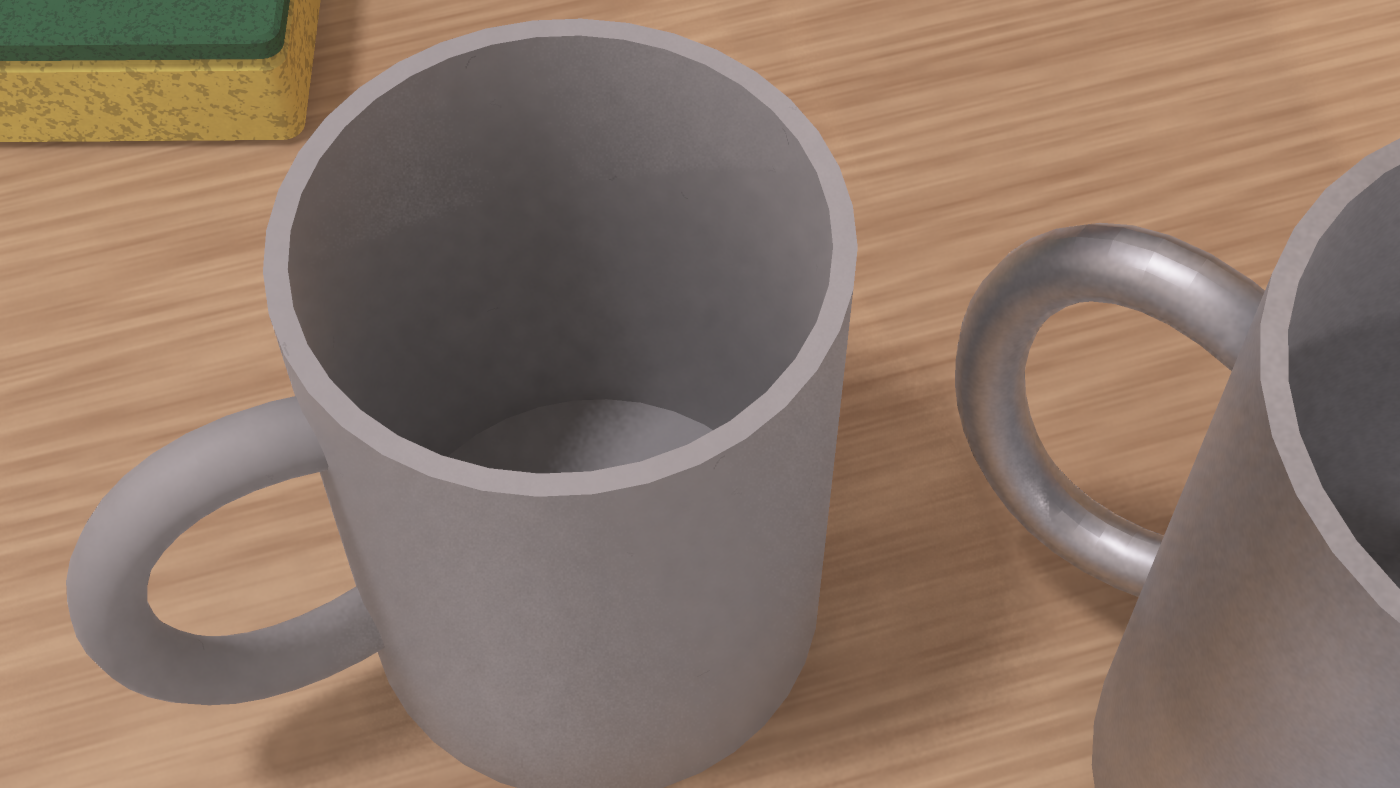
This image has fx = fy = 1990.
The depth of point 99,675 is 12.4 inches.
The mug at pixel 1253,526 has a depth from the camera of 8.7 inches.
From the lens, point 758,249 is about 11.1 inches away.
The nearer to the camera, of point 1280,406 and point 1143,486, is point 1280,406.
